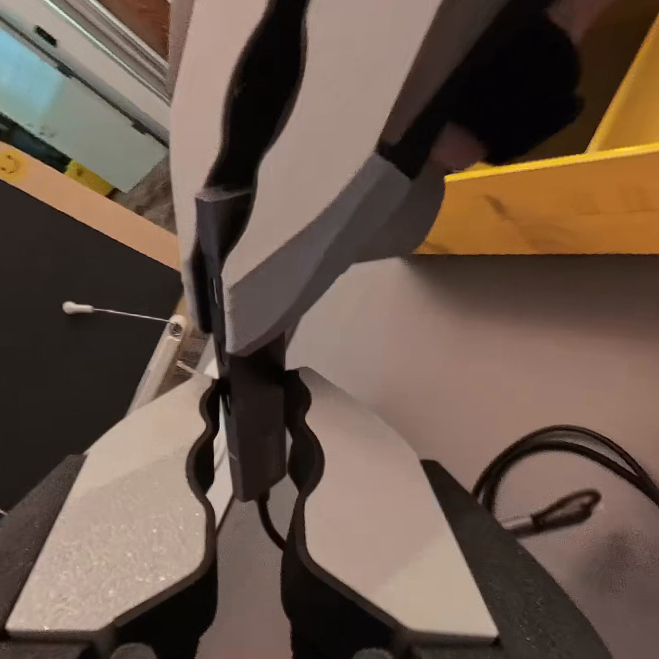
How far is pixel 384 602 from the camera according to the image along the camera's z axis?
0.206 feet

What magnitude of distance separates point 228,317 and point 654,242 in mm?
276

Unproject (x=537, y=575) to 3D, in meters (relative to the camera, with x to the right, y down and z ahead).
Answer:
(0.031, 0.039, 0.071)

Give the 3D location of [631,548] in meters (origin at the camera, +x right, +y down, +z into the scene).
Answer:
(0.147, 0.114, 0.240)

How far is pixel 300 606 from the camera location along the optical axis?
6.7 cm

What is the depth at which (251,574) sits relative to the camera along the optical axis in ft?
1.249

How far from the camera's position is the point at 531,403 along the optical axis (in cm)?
31.0

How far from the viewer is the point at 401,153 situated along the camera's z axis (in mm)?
91

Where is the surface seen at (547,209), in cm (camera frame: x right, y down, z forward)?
(11.7, -6.1, 29.8)

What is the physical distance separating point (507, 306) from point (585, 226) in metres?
0.071

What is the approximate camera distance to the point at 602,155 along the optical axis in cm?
24.3

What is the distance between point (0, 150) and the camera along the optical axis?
1.186ft

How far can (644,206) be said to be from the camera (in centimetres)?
26.9

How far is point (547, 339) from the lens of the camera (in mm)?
326
